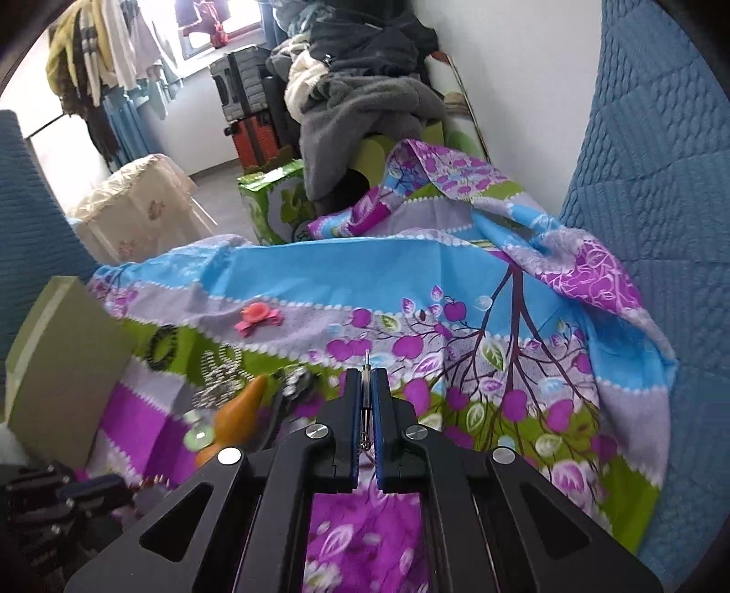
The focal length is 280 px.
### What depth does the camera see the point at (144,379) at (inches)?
8.2 inches

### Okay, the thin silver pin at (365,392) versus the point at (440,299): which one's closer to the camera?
the thin silver pin at (365,392)

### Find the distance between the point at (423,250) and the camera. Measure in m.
0.237 meters

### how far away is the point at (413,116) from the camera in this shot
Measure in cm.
41.7 centimeters

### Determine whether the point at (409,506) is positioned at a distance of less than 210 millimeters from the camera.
yes

